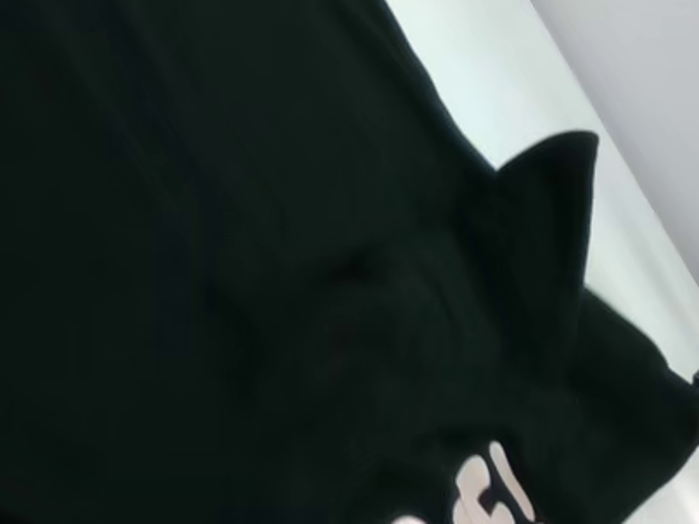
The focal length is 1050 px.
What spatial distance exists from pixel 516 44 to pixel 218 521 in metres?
0.589

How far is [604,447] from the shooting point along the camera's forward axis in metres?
0.535

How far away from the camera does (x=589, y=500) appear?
19.47 inches

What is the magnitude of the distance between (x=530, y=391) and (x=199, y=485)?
0.797 feet

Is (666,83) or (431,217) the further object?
(666,83)

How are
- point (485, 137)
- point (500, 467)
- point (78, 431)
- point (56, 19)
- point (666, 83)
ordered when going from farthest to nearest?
point (666, 83)
point (485, 137)
point (500, 467)
point (56, 19)
point (78, 431)

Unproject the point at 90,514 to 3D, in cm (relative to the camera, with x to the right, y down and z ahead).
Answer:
(-6.6, 6.5, 26.6)

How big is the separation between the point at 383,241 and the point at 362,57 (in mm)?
125

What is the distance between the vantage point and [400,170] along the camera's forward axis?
1.699ft

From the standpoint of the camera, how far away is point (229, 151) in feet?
1.326

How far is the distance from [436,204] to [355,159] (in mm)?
59

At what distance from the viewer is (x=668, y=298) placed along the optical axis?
796mm

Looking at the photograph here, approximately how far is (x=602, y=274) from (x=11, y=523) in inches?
20.35

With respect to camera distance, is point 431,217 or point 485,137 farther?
point 485,137

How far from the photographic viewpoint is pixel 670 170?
0.905 m

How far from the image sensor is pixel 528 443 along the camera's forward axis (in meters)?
0.481

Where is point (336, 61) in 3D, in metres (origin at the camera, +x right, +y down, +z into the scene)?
(-0.007, -0.099, 0.525)

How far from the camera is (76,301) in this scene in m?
0.302

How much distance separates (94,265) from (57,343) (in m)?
0.035

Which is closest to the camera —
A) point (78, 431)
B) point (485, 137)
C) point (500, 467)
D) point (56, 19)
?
point (78, 431)

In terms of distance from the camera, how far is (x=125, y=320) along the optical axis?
314mm

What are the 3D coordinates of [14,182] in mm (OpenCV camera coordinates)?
(-97, -23, 306)
